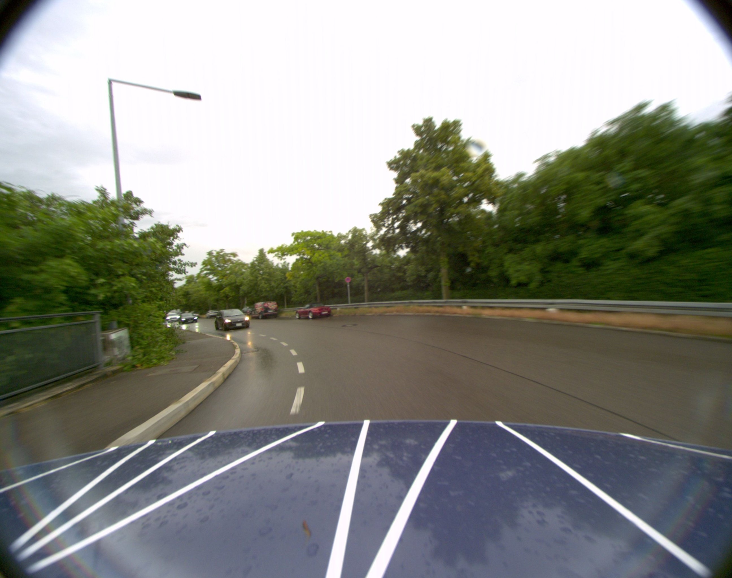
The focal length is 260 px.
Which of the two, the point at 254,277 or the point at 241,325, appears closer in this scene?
the point at 241,325

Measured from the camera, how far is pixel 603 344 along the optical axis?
20.9ft

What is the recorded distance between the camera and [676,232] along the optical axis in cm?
837

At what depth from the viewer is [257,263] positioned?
3435 cm

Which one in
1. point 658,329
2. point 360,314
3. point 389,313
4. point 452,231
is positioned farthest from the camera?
point 360,314

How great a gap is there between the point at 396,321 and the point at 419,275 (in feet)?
24.4

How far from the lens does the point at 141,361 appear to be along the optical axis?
21.5 feet

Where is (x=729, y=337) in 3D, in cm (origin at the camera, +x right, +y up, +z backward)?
(748, -93, -531)

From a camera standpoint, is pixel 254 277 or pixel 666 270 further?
pixel 254 277

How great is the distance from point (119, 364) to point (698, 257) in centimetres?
1573

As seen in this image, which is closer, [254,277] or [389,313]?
[389,313]

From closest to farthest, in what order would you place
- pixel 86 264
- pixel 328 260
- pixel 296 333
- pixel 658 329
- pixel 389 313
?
pixel 86 264, pixel 658 329, pixel 296 333, pixel 389 313, pixel 328 260

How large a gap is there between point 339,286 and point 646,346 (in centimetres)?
2728

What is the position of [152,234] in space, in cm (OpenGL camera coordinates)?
(-664, 177, -794)

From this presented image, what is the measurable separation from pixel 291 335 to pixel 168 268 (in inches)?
223

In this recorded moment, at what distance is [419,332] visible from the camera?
9838mm

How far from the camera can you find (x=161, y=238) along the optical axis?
8.95 metres

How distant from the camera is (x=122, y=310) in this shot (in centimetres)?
747

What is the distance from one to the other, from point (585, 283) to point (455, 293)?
805 centimetres

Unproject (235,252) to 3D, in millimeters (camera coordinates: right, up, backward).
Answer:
(-25108, 7462, -48845)

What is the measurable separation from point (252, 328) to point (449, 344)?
14.9 meters

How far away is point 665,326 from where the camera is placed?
20.9 feet

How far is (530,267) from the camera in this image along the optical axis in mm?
12376
